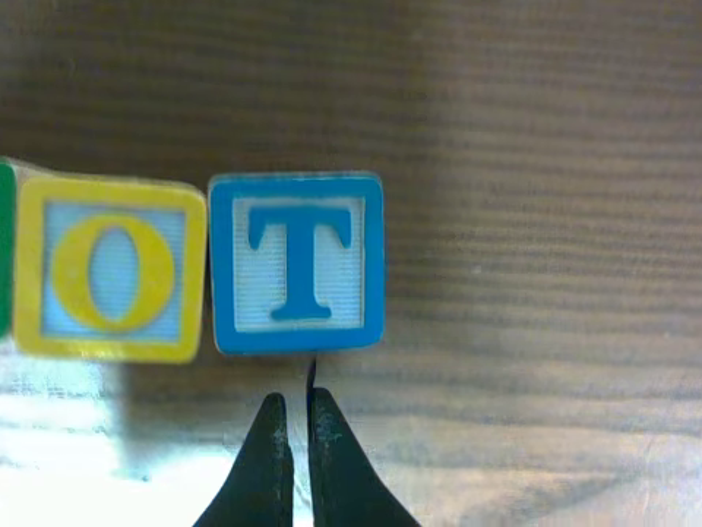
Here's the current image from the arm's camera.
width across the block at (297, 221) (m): 0.030
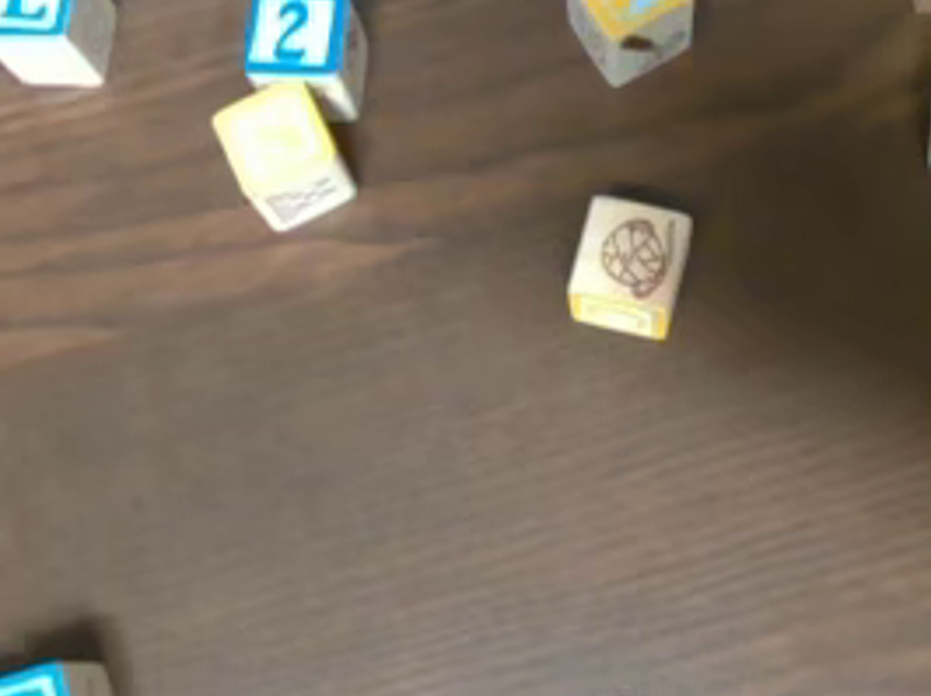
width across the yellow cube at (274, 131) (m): 0.030
